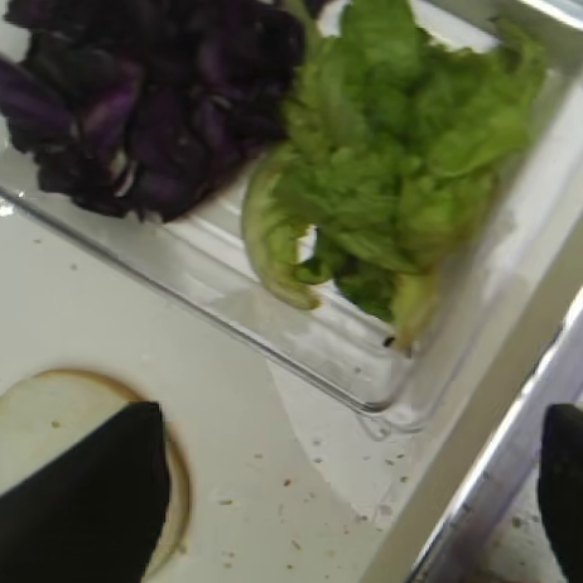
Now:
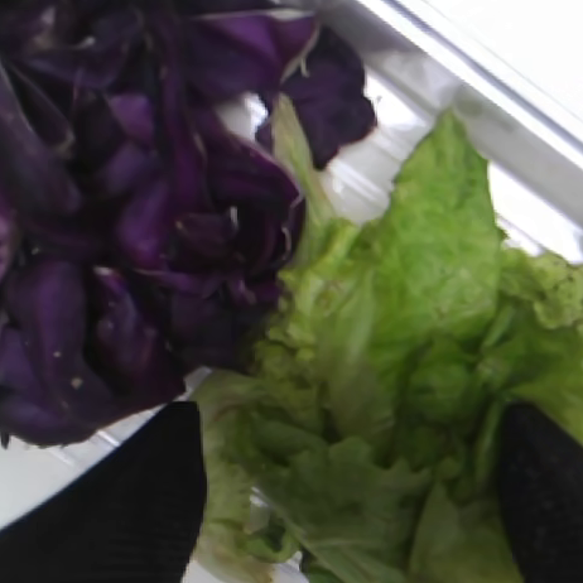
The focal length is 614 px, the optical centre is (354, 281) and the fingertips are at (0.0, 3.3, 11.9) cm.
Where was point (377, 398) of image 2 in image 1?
[355, 118]
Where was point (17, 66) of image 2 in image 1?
out of view
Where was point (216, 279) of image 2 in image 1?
[257, 86]
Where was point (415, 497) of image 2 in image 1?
[391, 186]
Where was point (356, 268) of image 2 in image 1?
[334, 51]
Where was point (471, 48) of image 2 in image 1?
out of view
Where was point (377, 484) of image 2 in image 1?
[362, 173]
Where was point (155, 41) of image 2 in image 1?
out of view
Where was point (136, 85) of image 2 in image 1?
out of view
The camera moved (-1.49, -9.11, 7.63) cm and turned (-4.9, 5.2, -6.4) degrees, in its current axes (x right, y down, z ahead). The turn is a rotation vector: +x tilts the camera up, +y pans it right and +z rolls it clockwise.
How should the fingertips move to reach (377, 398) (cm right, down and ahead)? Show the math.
Same point in image 1: (355, 118)
Lens distortion: small
Without the rotation = (355, 118) rotated by (4.9, -5.2, 6.4) degrees = (320, 58)
Parallax in y = 58 - 398 = -340 px
Pixels from centre = 58 - 281 = -223 px
Depth = (focal length * move down - pixels from centre * move ahead) / parallax = (614 * (-9.11) - (-223) * 7.63) / (-340) = (-5593.54 - (-1701.49)) / (-340) = -3892.05 / (-340) = 11.4 cm
Right of the camera = (x - centre x) * depth / focal length = (377 - 354) * 11.4 / 614 = 0.4 cm
Down from the camera = (y - centre y) * depth / focal length = (398 - 281) * 11.4 / 614 = 2.2 cm
Offset = (right, down, depth) - fingertips = (0.4, 2.2, 11.4) - (0.0, 3.3, 11.9) = (0.4, -1.1, -0.5) cm
Between the fingers? maybe
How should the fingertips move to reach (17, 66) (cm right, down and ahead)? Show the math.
Same point in image 1: out of view, so can't triangulate
Estimated depth ~ 11.8 cm
Right of the camera = (x - centre x) * depth / focal length = (17 - 354) * 11.8 / 614 = -6.5 cm
Down from the camera = (y - centre y) * depth / focal length = (66 - 281) * 11.8 / 614 = -4.1 cm
Offset = (right, down, depth) - fingertips = (-6.5, -4.1, 11.8) - (0.0, 3.3, 11.9) = (-6.5, -7.4, -0.1) cm
Between the fingers? no
